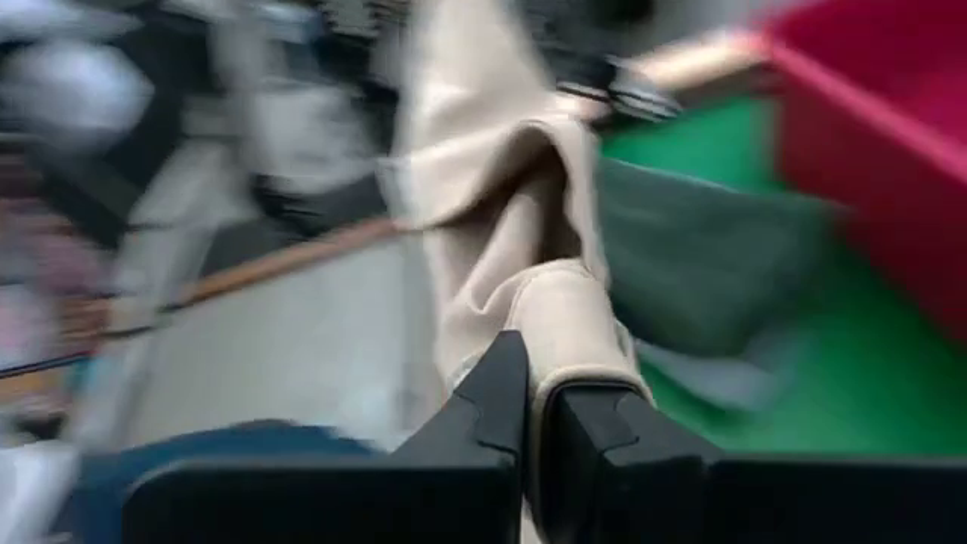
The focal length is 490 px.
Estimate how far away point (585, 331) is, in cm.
9.6
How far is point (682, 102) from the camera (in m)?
0.831
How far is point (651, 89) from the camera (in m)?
0.774
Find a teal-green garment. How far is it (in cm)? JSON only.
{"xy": [713, 248], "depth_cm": 51.4}
